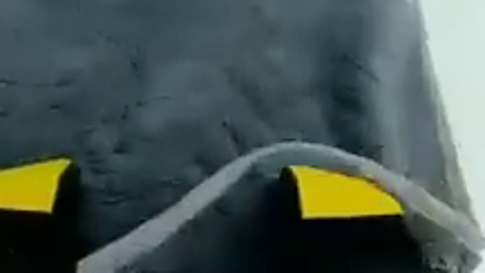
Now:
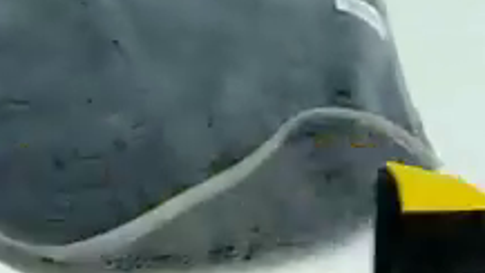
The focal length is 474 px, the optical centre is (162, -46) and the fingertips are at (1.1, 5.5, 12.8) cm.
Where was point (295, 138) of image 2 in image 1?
[247, 190]
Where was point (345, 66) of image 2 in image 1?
[350, 47]
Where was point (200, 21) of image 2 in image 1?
out of view
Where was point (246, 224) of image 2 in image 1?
out of view
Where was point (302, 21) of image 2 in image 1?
out of view
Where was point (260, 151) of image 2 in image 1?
[185, 204]
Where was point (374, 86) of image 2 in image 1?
[393, 84]
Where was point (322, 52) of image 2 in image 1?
[319, 22]
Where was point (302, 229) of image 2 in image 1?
out of view
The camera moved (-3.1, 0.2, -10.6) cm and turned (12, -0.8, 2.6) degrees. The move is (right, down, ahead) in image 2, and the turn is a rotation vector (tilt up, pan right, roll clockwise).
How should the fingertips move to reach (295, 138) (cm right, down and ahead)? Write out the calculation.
Match in image 1: (247, 190)
Lens distortion: large, but it has little effect on this depth
Without the rotation = (247, 190) rotated by (-12, 0.8, -2.6) degrees = (281, 326)
Parallax in y = 326 - 138 = 188 px
Pixels from centre = 326 - (-46) = 372 px
Depth = (focal length × move down - pixels from centre × move ahead) / parallax = (474 × 0.2 - 372 × (-10.6)) / 188 = (94.8 - (-3943.2)) / 188 = 4038 / 188 = 21.5 cm
Right of the camera ≈ 6.5 cm
Down from the camera ≈ 9.0 cm
From the fingertips = (right, down, depth) - fingertips = (6.5, 9.0, 21.5) - (1.1, 5.5, 12.8) = (5.4, 3.5, 8.7) cm
Between the fingers? no
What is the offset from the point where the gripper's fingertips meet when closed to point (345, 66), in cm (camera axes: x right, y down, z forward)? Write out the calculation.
Match in image 1: (350, 47)
Lens distortion: large, but it has little effect on this depth
Without the rotation = (350, 47) rotated by (-12, 0.8, -2.6) degrees = (377, 147)
Parallax in y = 147 - 66 = 81 px
Pixels from centre = 147 - (-46) = 193 px
Depth = (focal length × move down - pixels from centre × move ahead) / parallax = (474 × 0.2 - 193 × (-10.6)) / 81 = (94.8 - (-2045.8)) / 81 = 2140.6 / 81 = 26.4 cm
Right of the camera ≈ 10.9 cm
Down from the camera ≈ 6.7 cm
From the fingertips = (right, down, depth) - fingertips = (10.9, 6.7, 26.4) - (1.1, 5.5, 12.8) = (9.8, 1.2, 13.6) cm
Between the fingers? no
